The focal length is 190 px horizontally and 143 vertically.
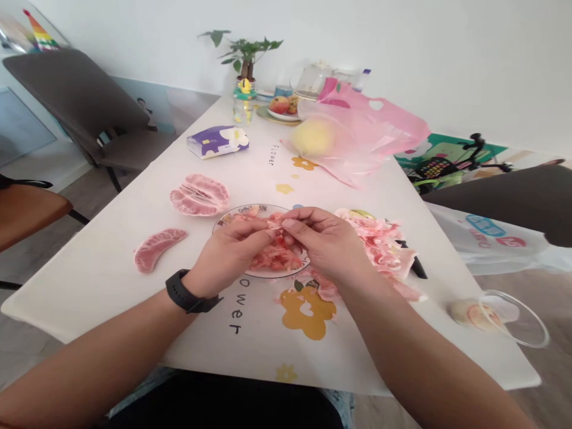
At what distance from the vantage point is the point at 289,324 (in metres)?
0.294

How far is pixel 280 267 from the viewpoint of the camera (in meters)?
0.328

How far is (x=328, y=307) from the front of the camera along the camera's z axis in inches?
12.92

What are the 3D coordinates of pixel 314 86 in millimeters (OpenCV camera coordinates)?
(125, -794, 906)

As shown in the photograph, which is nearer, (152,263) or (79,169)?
(152,263)

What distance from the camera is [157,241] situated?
0.972 ft

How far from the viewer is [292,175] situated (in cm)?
57.3

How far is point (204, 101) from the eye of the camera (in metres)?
0.960

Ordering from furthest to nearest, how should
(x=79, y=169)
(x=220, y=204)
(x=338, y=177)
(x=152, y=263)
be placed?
1. (x=79, y=169)
2. (x=338, y=177)
3. (x=220, y=204)
4. (x=152, y=263)

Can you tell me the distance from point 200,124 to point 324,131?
0.477m

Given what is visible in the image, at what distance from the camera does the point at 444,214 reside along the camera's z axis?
821 mm

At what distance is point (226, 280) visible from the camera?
20.0 cm

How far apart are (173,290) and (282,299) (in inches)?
7.55

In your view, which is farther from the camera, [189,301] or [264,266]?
[264,266]

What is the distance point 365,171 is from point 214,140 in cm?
44.2

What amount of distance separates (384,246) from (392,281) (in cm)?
8.8

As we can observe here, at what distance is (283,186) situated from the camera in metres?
0.517

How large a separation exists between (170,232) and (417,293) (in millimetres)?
448

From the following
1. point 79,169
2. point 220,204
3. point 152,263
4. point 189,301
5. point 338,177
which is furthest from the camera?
point 79,169

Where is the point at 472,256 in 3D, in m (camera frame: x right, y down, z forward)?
(0.561, 0.174, 0.682)

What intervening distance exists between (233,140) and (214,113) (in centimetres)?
35.1

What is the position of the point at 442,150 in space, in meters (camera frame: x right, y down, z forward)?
(1.043, -0.583, 1.481)

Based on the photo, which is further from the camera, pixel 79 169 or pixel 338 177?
pixel 79 169
